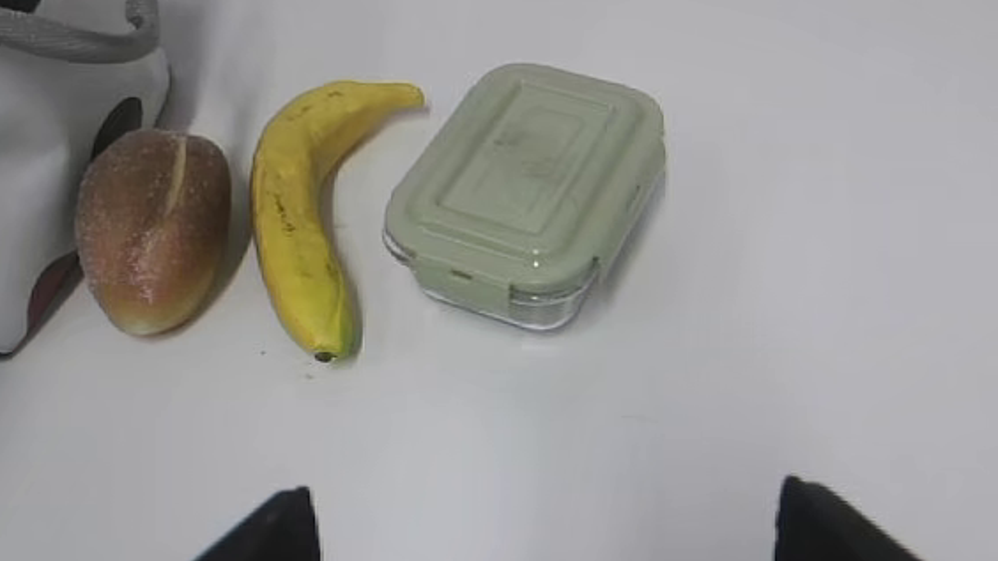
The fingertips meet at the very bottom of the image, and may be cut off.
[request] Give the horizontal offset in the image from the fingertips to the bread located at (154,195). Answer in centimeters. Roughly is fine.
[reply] 17 cm left
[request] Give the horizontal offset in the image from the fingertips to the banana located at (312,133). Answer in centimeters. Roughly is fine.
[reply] 12 cm left
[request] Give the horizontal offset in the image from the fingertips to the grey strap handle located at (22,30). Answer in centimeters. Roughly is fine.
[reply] 20 cm left
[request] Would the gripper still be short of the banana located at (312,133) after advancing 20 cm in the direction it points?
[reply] yes
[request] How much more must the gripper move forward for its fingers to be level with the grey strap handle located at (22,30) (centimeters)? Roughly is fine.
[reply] around 28 cm
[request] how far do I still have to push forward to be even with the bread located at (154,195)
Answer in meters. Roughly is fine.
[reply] around 0.30 m
